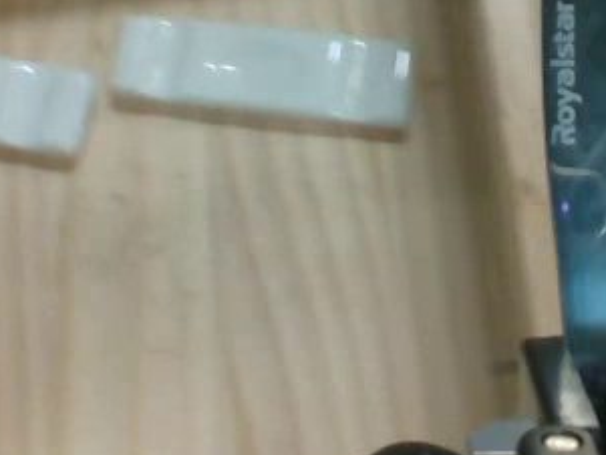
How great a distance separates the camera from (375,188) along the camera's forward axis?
428 millimetres

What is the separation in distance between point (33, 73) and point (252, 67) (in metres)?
0.08

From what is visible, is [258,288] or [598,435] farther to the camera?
[258,288]

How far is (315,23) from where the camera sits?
1.466 ft

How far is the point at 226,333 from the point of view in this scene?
1.384 ft

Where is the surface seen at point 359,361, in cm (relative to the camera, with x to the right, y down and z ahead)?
(1.9, 4.5, 41.2)

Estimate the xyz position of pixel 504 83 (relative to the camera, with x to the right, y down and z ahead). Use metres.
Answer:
(0.056, -0.040, 0.337)

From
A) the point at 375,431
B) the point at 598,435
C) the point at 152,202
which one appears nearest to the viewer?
the point at 598,435

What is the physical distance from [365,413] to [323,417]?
14mm

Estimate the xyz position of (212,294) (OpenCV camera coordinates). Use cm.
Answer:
(-3.1, 2.3, 42.6)

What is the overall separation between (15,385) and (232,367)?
7.4 cm

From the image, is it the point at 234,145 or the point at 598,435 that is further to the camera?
the point at 234,145

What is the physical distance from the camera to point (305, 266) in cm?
42.4

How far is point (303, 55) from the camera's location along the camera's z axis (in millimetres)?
436

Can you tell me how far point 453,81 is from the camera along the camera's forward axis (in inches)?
17.01

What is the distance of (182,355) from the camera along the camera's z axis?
1.385 feet

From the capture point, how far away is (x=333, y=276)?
422 mm

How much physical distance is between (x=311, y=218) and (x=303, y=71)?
5.3cm

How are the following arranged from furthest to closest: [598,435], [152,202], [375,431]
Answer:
1. [152,202]
2. [375,431]
3. [598,435]

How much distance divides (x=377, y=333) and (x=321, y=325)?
2.0cm

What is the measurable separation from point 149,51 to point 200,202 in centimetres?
5.9

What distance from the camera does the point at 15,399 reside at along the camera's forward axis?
42.6cm
